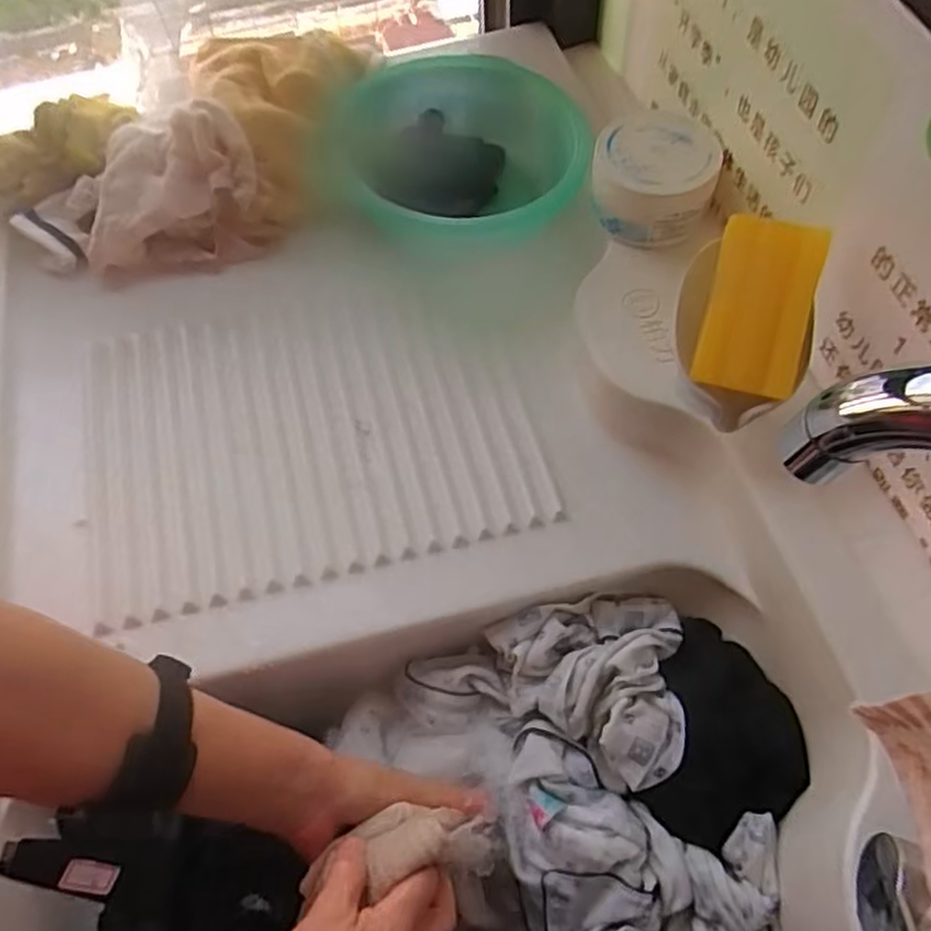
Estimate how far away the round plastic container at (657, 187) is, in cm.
58.5
